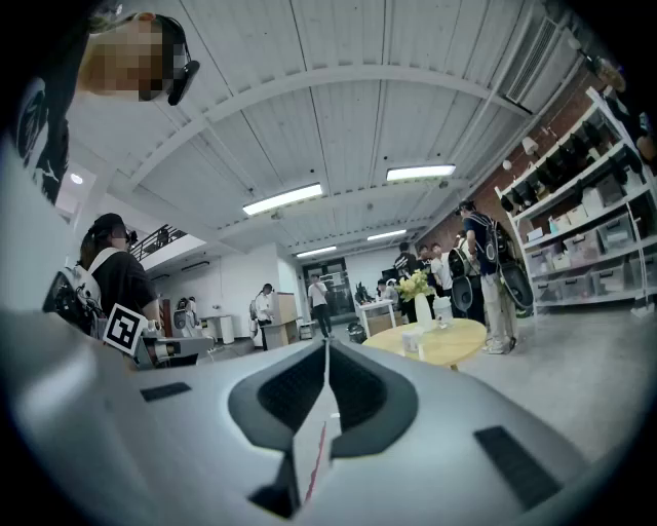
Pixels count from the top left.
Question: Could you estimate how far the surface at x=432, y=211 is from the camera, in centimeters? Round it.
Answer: 436cm

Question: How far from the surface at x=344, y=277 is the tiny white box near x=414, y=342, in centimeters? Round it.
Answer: 494cm

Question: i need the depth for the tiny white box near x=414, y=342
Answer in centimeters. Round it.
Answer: 54cm

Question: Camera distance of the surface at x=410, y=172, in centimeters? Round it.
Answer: 202cm

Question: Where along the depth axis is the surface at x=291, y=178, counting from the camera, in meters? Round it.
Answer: 2.31m

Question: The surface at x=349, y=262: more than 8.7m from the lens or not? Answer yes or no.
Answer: no

